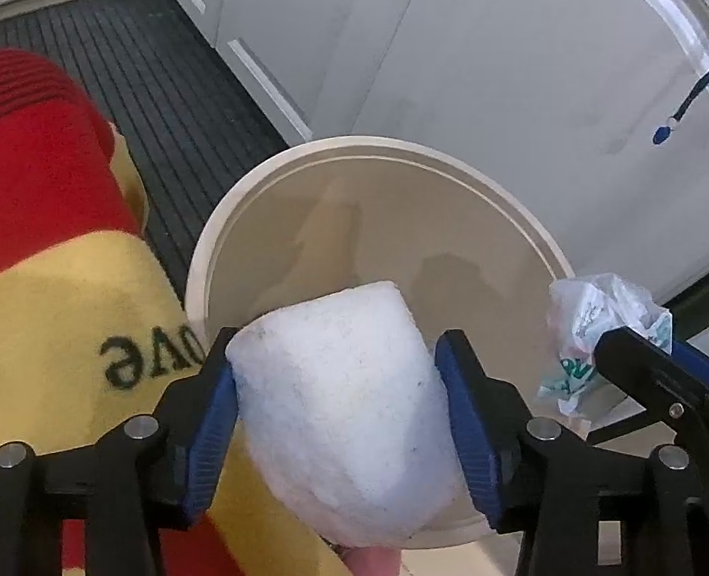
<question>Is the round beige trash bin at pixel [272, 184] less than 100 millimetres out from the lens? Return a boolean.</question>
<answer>false</answer>
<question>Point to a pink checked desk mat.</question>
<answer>can't see any pink checked desk mat</answer>
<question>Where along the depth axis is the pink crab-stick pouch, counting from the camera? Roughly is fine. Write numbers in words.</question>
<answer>no pink crab-stick pouch in this image</answer>
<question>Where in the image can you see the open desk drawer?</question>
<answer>not found</answer>
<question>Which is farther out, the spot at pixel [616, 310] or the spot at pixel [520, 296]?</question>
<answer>the spot at pixel [520, 296]</answer>
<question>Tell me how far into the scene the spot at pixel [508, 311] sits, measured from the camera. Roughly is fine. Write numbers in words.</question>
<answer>three hundred sixty-six millimetres</answer>
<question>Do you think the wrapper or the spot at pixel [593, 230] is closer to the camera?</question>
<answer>the wrapper</answer>
